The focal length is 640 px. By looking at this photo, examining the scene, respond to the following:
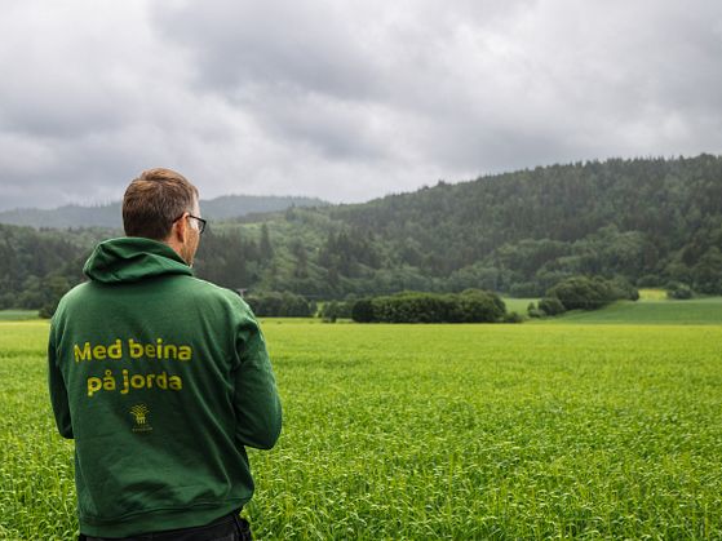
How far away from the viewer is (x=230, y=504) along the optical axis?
314 cm

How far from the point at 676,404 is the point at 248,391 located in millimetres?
17976

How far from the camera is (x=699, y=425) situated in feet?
49.1

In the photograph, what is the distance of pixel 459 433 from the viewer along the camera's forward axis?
13434 millimetres

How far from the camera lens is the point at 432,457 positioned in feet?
36.2

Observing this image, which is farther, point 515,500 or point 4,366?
point 4,366

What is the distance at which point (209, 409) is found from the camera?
10.1ft

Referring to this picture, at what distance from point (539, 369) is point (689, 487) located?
18.2 m

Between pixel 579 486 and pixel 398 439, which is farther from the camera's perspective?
pixel 398 439

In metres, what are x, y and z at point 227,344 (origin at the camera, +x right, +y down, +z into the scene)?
(-0.64, 0.35, 3.05)

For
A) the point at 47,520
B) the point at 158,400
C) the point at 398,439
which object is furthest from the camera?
the point at 398,439

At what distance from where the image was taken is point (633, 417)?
15.3 m

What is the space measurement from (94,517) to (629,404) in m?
17.2

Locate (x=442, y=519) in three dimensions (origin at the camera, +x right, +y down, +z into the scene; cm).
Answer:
(95, 295, 773)

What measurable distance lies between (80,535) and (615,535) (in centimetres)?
656

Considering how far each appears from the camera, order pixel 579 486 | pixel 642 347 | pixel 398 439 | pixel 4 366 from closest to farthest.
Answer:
pixel 579 486 < pixel 398 439 < pixel 4 366 < pixel 642 347

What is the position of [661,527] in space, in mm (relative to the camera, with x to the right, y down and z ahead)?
(3611, 3101, 8062)

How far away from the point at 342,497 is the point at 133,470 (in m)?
5.73

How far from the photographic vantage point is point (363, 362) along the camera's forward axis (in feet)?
103

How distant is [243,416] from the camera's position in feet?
10.6

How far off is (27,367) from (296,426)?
1897 centimetres

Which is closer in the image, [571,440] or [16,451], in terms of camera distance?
[16,451]

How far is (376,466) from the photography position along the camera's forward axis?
10.1 meters
